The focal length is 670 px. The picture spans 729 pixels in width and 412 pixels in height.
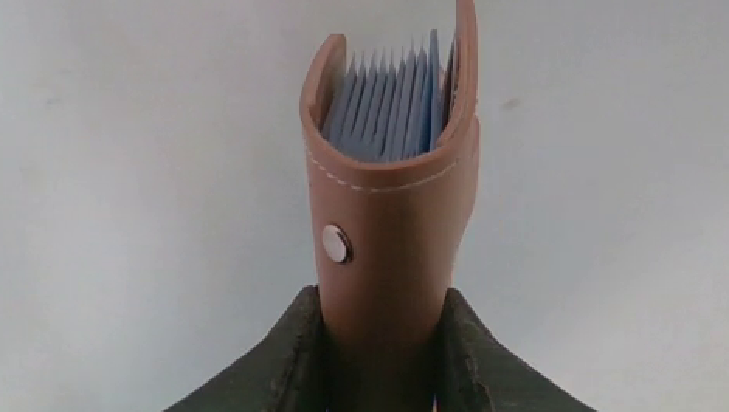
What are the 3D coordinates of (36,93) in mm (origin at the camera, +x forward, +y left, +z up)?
(438, 211, 72)

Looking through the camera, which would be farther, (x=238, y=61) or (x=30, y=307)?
(x=30, y=307)

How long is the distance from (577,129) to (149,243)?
0.811 feet

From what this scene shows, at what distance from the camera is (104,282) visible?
1.335 feet

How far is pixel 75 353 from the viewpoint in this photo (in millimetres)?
423

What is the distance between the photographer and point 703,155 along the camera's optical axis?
0.774 ft

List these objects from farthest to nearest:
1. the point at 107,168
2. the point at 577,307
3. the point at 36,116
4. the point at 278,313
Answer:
the point at 36,116 > the point at 107,168 > the point at 278,313 > the point at 577,307

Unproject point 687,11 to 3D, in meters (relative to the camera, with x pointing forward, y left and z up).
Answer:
(0.238, -0.117, 0.071)

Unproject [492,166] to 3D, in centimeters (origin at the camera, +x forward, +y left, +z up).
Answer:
(27.8, -5.4, 1.6)

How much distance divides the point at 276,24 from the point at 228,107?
0.166 ft

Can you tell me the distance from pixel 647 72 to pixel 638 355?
107mm

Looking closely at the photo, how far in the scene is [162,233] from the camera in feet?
1.25

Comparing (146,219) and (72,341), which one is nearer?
(146,219)

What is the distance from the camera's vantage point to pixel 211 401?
8.4 cm

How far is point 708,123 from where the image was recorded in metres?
0.23

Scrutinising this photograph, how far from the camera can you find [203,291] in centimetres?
36.4

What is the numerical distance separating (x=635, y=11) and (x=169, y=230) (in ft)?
0.86

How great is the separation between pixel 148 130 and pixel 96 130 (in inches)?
1.76

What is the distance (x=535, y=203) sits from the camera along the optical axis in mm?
268

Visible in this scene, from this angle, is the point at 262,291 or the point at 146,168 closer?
the point at 262,291

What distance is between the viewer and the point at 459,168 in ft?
0.33

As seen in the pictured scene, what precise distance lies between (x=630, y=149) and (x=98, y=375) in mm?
334

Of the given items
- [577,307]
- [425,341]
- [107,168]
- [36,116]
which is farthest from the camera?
[36,116]
